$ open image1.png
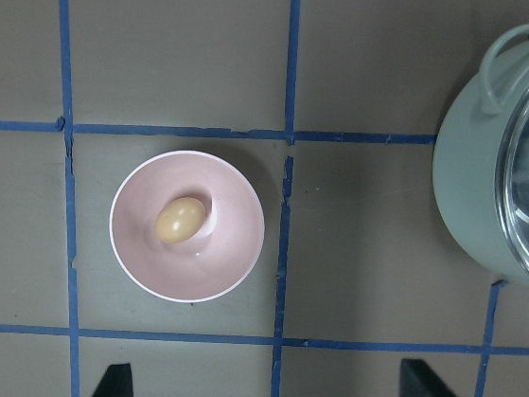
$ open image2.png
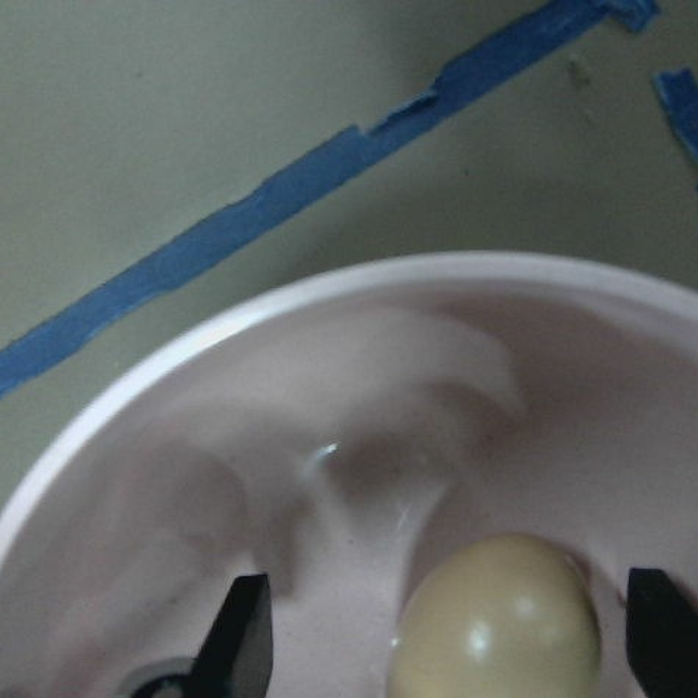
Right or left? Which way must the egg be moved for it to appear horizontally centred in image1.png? right
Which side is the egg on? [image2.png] right
